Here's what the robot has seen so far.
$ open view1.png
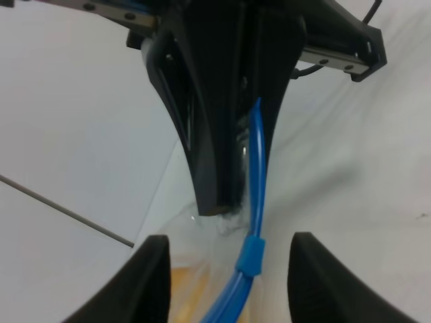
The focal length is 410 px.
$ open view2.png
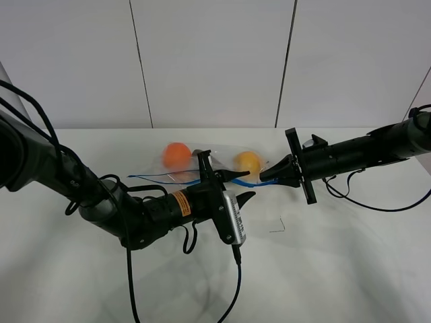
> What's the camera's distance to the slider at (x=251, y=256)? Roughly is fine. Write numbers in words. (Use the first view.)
Eleven centimetres
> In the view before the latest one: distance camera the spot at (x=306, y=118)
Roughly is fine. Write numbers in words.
Thirty-six centimetres
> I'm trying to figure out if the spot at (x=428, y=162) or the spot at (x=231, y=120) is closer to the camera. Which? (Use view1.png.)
The spot at (x=231, y=120)
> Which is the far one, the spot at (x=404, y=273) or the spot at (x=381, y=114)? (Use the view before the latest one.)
The spot at (x=381, y=114)
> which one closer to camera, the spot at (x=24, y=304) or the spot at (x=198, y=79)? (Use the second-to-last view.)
The spot at (x=198, y=79)
